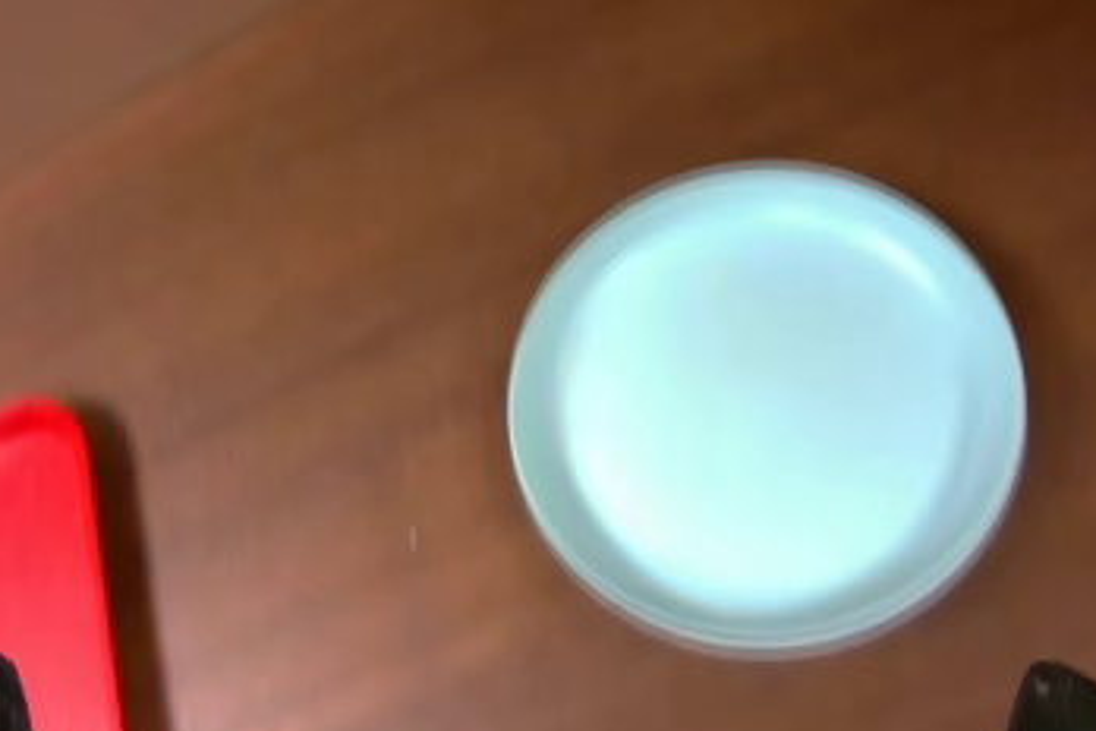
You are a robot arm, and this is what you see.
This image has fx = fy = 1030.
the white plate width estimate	18.4 centimetres
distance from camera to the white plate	39.7 centimetres
